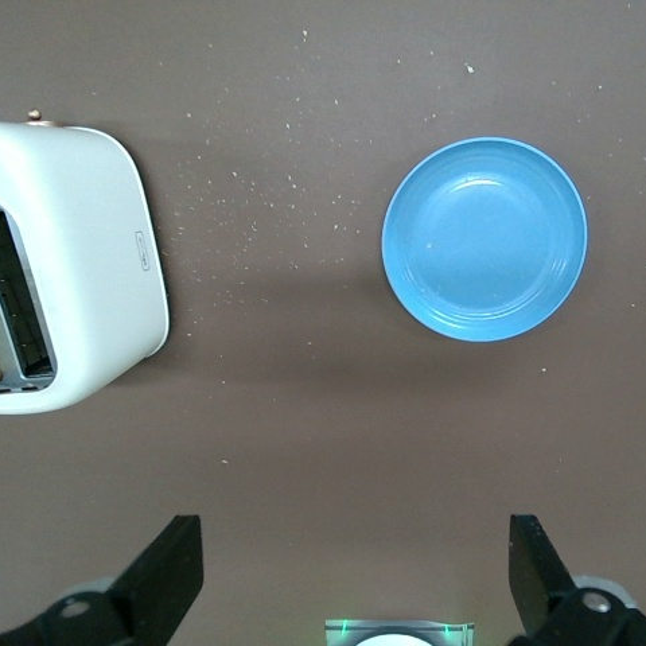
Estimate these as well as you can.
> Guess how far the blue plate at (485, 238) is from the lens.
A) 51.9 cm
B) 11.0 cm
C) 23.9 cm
A)
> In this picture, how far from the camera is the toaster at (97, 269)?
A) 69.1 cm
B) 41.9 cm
B)
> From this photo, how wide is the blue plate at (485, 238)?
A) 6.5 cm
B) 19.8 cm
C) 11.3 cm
B)
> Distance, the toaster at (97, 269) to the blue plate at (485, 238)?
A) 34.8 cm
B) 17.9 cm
A)
